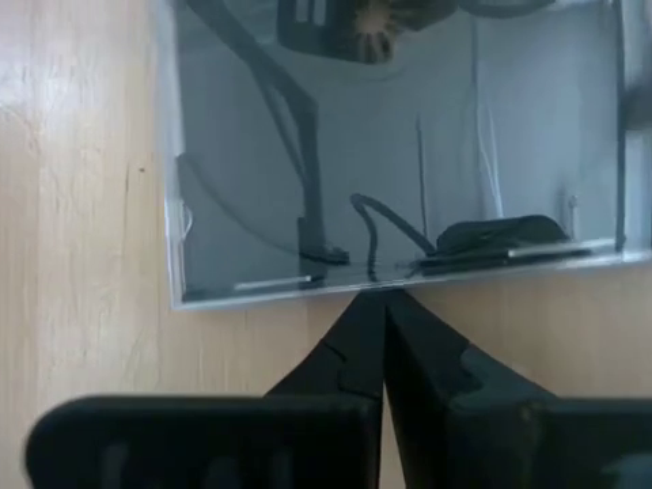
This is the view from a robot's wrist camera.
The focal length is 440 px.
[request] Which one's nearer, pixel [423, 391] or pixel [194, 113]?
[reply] pixel [423, 391]
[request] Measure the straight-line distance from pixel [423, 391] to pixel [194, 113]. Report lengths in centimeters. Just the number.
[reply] 10
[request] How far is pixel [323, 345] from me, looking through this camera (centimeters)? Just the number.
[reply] 7
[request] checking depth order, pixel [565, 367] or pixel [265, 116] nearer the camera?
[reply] pixel [565, 367]
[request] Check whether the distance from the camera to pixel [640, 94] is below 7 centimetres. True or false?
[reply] false
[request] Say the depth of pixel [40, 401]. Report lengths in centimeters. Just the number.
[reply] 13
